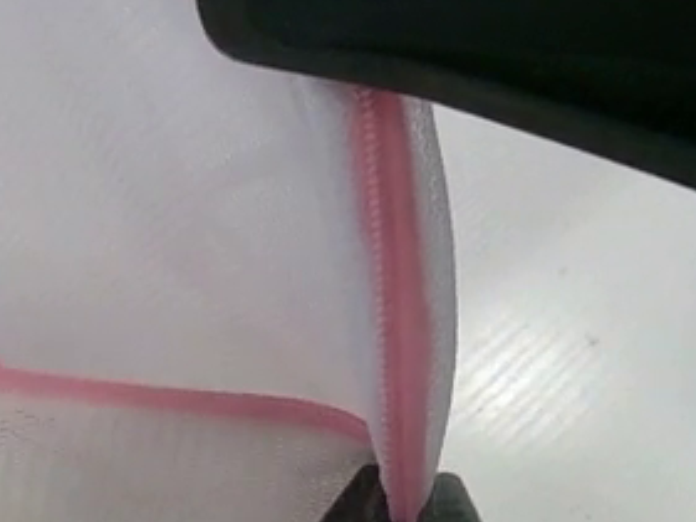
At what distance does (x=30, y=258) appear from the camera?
257 millimetres

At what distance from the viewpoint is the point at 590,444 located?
308mm

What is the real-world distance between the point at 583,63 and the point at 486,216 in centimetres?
22.4

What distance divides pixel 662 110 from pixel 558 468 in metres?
0.24

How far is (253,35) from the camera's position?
111 mm

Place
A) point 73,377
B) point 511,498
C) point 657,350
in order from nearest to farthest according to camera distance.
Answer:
1. point 73,377
2. point 511,498
3. point 657,350

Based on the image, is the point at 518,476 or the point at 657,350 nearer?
the point at 518,476

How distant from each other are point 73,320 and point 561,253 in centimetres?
15.2

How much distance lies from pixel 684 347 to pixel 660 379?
1.6cm

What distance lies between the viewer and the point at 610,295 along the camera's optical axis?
318 mm

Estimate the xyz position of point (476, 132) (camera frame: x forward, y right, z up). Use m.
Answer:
(0.309, 0.041, 0.040)

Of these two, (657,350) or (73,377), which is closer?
(73,377)

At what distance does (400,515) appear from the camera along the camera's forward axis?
116 millimetres

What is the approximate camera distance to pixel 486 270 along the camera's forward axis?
303 mm

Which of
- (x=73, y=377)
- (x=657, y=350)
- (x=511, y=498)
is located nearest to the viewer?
(x=73, y=377)

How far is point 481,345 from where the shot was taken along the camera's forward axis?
0.30 meters

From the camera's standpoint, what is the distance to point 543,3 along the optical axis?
86mm

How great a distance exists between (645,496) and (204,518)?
0.15 meters

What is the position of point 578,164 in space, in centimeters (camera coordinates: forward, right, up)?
(32.1, 7.7, 3.2)

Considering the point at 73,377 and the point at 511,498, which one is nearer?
the point at 73,377

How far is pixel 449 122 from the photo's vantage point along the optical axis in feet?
1.01

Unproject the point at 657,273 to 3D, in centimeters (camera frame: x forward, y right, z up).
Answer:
(32.6, 10.6, -0.4)

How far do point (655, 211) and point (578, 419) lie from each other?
0.08m
